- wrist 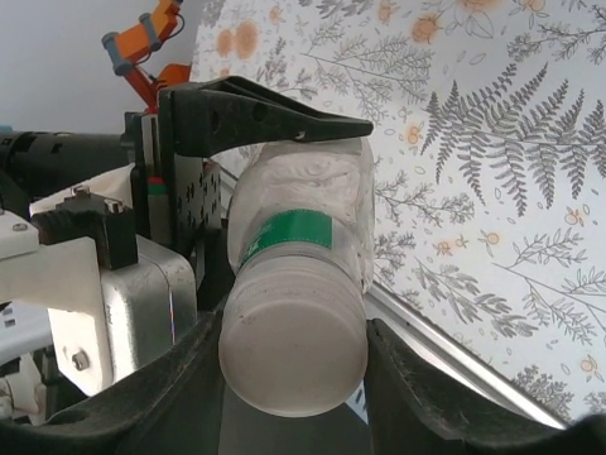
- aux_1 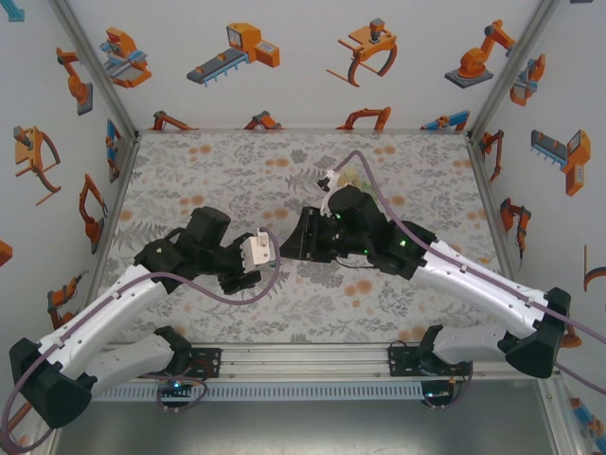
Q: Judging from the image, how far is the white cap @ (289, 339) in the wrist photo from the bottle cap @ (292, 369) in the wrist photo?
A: approximately 0.9 cm
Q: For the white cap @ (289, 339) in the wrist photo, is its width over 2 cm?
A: yes
